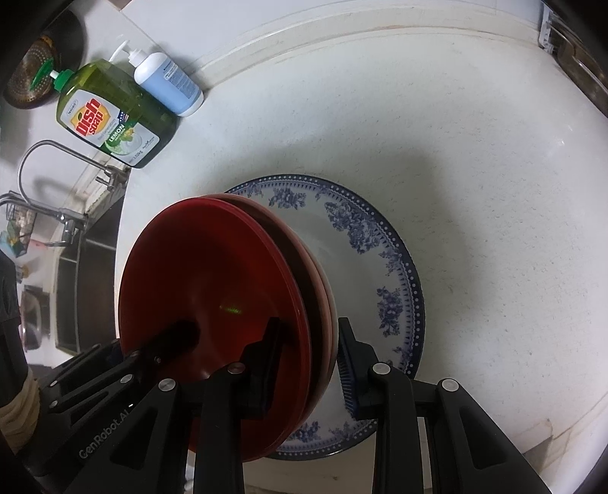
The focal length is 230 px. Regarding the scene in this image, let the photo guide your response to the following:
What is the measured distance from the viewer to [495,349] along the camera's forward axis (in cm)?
11.9

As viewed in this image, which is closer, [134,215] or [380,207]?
[380,207]

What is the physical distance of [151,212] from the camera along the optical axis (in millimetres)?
263

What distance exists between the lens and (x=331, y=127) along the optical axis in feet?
0.642

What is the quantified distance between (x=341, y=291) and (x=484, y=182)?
0.483 feet

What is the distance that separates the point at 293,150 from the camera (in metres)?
0.203

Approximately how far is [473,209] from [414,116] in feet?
0.339

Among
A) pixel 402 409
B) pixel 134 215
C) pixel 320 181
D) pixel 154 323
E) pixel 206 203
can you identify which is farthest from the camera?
pixel 134 215

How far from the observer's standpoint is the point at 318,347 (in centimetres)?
7.7

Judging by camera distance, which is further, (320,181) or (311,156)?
(311,156)

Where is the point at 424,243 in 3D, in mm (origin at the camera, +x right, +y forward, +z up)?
(84, 153, 12)

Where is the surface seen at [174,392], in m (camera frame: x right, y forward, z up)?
(-0.044, 0.060, -0.044)

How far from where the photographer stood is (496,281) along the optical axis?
0.422ft

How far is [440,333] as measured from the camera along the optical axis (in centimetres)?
13.7

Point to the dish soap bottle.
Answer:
[114,122]

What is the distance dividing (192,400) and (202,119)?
13.65 inches

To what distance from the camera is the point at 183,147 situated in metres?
0.269

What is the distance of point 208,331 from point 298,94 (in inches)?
10.05
